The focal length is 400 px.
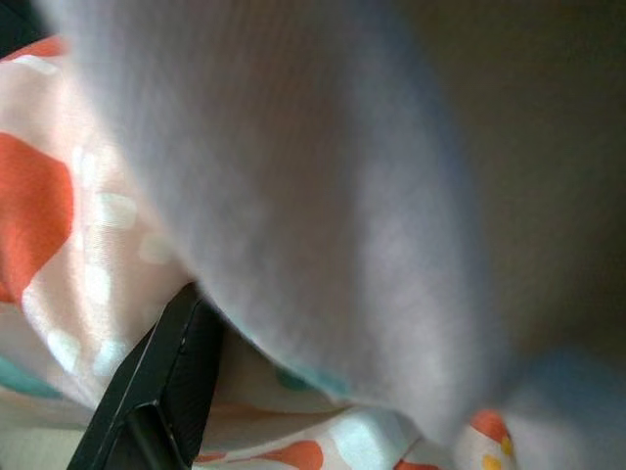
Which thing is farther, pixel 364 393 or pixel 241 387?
pixel 241 387

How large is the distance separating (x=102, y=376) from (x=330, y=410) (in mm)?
53

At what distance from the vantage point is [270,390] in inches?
3.78

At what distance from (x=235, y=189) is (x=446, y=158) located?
34 millimetres

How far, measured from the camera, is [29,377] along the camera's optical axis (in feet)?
0.326

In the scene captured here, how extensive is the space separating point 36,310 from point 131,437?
4.1 cm

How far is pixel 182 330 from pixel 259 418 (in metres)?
0.034

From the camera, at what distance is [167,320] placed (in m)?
0.083

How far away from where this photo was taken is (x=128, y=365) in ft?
0.248

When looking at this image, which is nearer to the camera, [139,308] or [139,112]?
[139,112]

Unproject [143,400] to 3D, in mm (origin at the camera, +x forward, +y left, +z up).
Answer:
(68, 29, -29)

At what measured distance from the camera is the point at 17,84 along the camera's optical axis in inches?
3.74

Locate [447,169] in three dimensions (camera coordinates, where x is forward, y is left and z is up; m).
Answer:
(0.063, -0.022, 0.010)

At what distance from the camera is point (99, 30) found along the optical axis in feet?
0.197

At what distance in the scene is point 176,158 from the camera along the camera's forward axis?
0.214 ft

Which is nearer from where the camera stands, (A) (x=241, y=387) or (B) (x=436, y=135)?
(B) (x=436, y=135)

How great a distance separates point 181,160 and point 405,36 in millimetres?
41

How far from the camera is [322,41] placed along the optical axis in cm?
6.2

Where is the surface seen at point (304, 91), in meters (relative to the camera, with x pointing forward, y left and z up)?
(0.063, 0.001, 0.022)

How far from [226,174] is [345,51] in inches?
1.07

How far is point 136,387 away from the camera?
7.0cm
